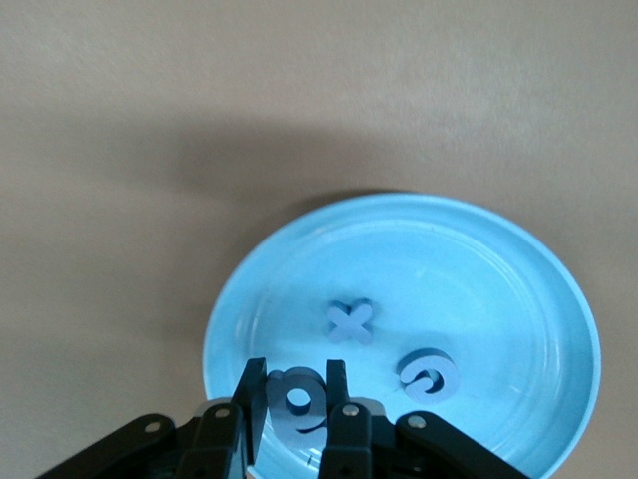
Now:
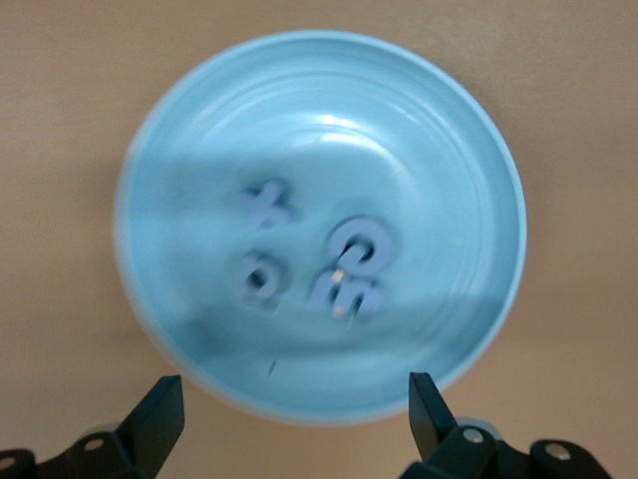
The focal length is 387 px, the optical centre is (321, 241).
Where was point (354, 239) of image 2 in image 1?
[426, 372]
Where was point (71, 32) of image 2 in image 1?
[209, 118]
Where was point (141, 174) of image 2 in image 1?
[247, 274]
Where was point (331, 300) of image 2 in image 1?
hidden
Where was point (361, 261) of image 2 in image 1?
[425, 389]
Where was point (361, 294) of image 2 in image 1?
hidden
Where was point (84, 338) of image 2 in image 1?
[128, 390]
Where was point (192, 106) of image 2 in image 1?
[316, 225]
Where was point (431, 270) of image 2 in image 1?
[484, 409]
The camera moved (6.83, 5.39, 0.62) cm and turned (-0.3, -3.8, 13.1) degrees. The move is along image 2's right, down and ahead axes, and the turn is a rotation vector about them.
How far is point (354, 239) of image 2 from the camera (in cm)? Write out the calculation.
In image 1: (426, 372)
Lens distortion: small
Corrected for the turn = (426, 372) rotated by (0.3, 3.8, -13.1) degrees = (481, 342)
Shift in x = 481 - 354 = 127 px
Pixels from centre = 481 - 321 = 160 px
Depth = (focal length * move right - pixels from centre * move ahead) / shift = (387 * 6.83 - 160 * 0.62) / 127 = (2643.21 - 99.2) / 127 = 2544.01 / 127 = 20.0 cm
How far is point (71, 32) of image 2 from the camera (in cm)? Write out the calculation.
In image 1: (209, 118)
Lens distortion: small
Corrected for the turn = (209, 118) rotated by (0.3, 3.8, -13.1) degrees = (211, 143)
Shift in x = 211 - 71 = 140 px
Pixels from centre = 211 - 321 = -110 px
Depth = (focal length * move right - pixels from centre * move ahead) / shift = (387 * 6.83 - (-110) * 0.62) / 140 = (2643.21 - (-68.2)) / 140 = 2711.41 / 140 = 19.4 cm
